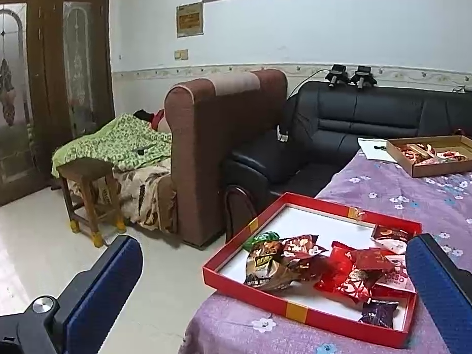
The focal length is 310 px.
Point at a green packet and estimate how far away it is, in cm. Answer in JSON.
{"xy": [250, 242], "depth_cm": 45.1}
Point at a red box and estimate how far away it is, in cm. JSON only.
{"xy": [345, 322], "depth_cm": 29.3}
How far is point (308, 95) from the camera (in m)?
2.004
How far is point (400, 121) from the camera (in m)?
1.736
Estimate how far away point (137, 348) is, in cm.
101.0
